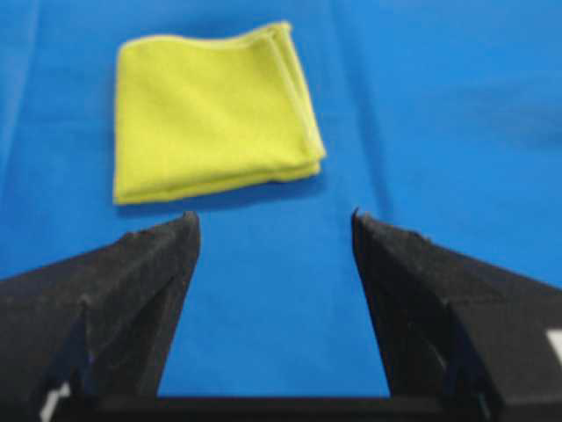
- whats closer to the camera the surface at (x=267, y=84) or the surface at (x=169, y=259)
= surface at (x=169, y=259)
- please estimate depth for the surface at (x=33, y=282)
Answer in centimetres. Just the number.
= 10.1
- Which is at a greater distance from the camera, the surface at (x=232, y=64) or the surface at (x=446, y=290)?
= surface at (x=232, y=64)
